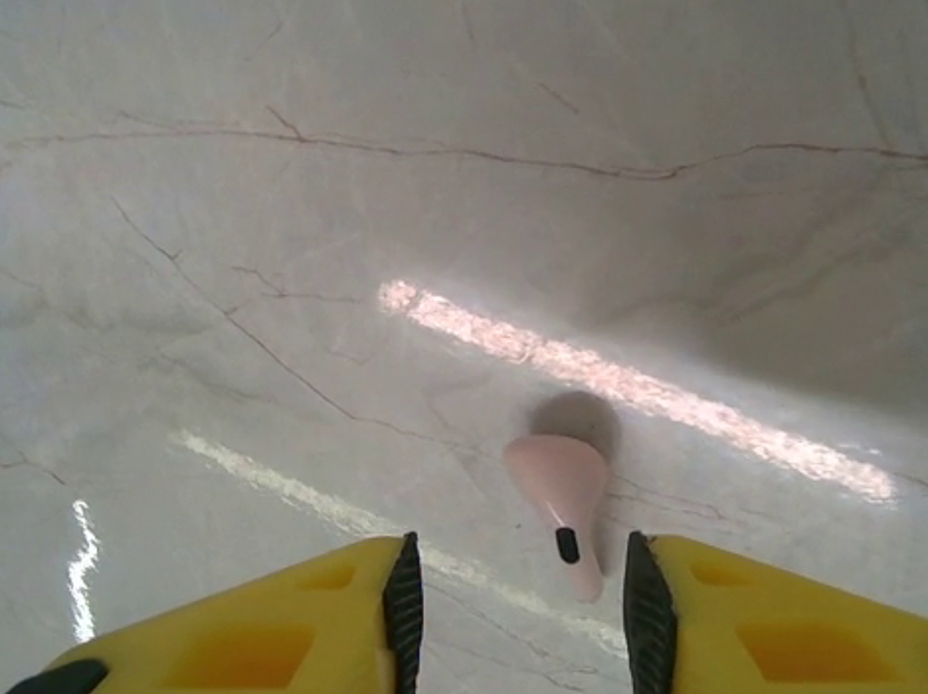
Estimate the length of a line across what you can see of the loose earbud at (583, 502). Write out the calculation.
Physical size: about 1.2 cm
Opposite edges: (545, 525), (610, 487)
Size in the image = sqrt((610 - 545)^2 + (525 - 487)^2) = 75 px
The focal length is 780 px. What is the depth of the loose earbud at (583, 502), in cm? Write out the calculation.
Distance from the camera = focal length * physical size / size in the image = 780 * 1.2 / 75 = 12.5 cm
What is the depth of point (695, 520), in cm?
12.4
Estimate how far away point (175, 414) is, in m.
0.159
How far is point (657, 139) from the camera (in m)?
0.106
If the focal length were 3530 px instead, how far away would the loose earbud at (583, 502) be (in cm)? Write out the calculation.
Distance from the camera = focal length * physical size / size in the image = 3530 * 1.2 / 75 = 56.5 cm
